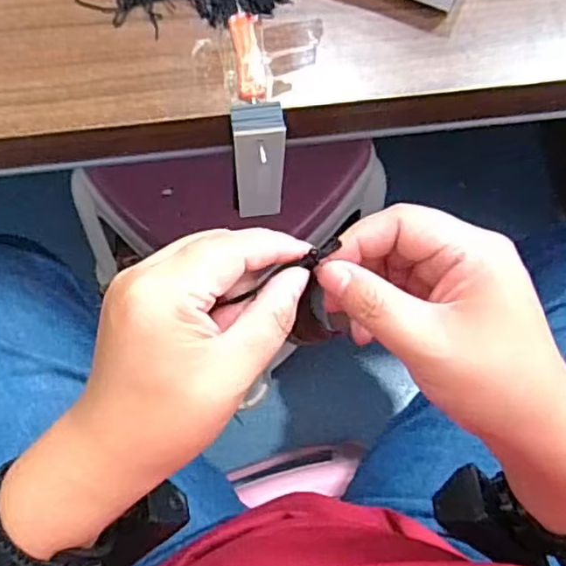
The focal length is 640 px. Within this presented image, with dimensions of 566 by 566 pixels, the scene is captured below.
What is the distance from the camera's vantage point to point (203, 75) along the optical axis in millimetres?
409

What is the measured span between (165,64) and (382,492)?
372 mm

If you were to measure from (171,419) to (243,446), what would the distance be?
2.819 ft

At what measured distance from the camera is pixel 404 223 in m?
0.27

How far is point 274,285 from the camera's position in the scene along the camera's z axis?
0.875 ft

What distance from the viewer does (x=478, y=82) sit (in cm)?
41.9

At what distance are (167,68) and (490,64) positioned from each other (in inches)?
8.35

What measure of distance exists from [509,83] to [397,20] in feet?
0.28

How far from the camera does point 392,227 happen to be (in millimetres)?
272

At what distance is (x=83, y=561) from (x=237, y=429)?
2.653 ft

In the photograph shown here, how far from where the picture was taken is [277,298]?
0.26 meters

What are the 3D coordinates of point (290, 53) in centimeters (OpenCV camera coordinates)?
(0.4, -15.2, 41.5)

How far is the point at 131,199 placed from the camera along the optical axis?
721 mm

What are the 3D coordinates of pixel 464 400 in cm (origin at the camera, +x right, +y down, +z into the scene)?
(7.2, 4.6, 26.1)

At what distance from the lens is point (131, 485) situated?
26.0 cm

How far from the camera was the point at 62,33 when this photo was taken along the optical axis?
416 mm

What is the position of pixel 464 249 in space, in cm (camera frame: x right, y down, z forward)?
(7.3, -1.4, 26.2)
